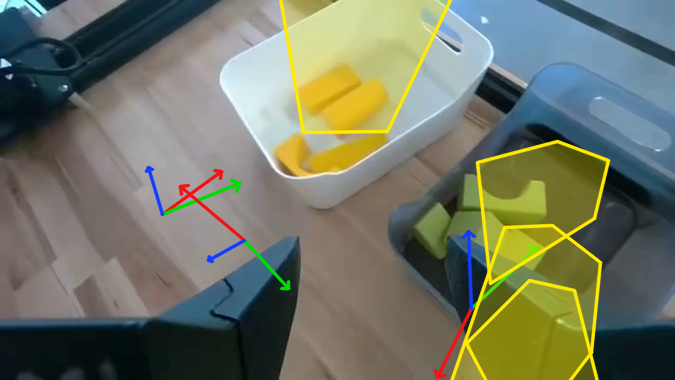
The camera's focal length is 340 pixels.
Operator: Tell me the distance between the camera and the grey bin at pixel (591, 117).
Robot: It's about 26.4 cm away.
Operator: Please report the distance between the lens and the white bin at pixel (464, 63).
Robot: That's 29.8 cm.
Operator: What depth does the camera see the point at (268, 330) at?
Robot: Approximately 7.5 cm.
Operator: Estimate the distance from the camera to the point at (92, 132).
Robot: Close to 37.9 cm.
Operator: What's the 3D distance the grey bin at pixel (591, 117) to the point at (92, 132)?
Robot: Around 48.7 cm.
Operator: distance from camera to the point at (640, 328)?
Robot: Depth: 4.4 cm.
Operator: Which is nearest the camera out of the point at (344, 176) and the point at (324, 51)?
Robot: The nearer one is the point at (344, 176).
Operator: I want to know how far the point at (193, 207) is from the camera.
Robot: Its depth is about 32.5 cm.
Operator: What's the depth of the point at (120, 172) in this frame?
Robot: Looks like 35.2 cm.
